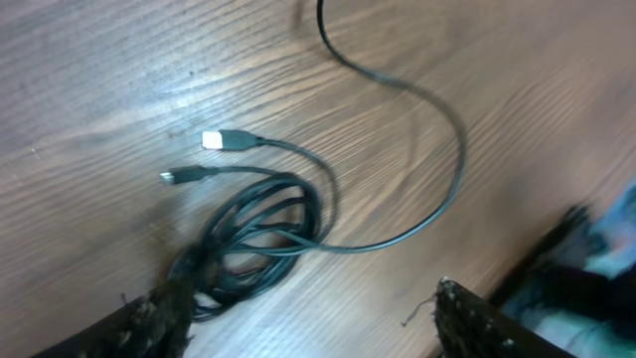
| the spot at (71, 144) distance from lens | 21.8 cm. |
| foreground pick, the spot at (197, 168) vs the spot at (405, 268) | The spot at (197, 168). |
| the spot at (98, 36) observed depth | 22.4 cm. |
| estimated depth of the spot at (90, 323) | 22.5 cm. |
